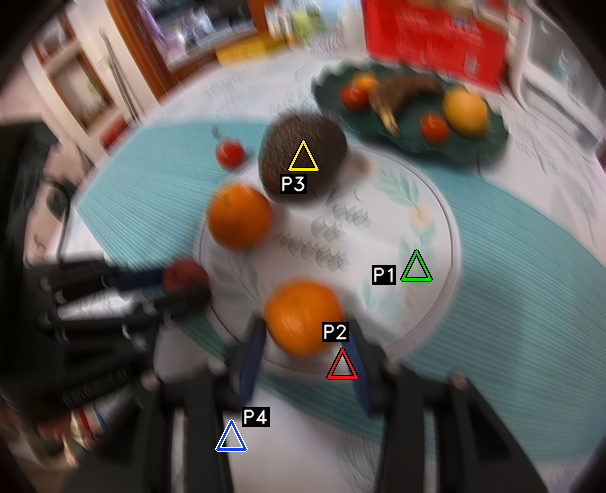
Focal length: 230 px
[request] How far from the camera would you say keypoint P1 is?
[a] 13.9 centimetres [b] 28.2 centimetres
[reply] a
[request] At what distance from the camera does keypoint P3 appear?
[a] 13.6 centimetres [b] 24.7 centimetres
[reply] a
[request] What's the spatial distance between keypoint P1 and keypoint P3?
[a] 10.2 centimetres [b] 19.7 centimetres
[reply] a
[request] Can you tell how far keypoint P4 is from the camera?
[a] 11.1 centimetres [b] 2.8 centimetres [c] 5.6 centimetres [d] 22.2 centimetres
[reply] a
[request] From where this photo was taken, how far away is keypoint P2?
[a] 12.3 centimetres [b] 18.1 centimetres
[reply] a
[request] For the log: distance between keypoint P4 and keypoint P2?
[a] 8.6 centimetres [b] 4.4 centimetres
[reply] a
